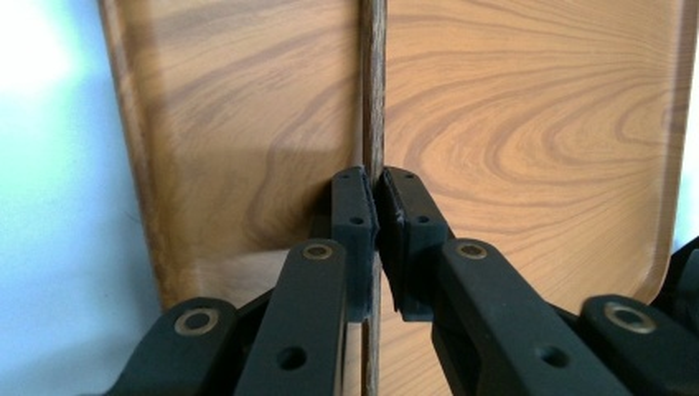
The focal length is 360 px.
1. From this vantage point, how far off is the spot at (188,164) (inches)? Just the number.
3.1
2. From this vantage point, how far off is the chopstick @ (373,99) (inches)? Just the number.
4.0
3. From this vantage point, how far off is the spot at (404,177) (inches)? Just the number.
3.7
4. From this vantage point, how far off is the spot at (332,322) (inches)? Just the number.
2.1
